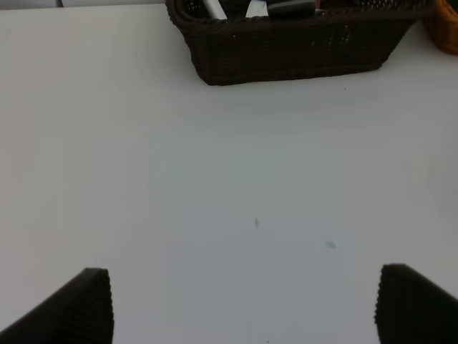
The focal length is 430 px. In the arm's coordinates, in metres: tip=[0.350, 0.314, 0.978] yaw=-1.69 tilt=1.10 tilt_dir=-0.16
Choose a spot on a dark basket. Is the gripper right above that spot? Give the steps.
Dark basket: pixel (300, 54)
Going straight down, the gripper lands: below the image
Error right in the image ≈ 0.085 m
Error up in the image ≈ 0.342 m
Image right, in the arm's axes = (cos(yaw), sin(yaw)) = (cos(-1.69), sin(-1.69)) = (-0.119, -0.993)
Image up, in the arm's axes = (-sin(yaw), cos(yaw)) = (0.993, -0.119)
Move = error right · image right + error up · image up = 0.085 · (-0.119, -0.993) + 0.342 · (0.993, -0.119) = (0.329, -0.125) m
New position = tip + move = (0.350, 0.314) + (0.329, -0.125) = (0.679, 0.189) m
Distance to move = √(0.329² + (-0.125)²) = 0.352 m
Lined up (within 0.02 m)? 0.352 ≥ 0.02, so no
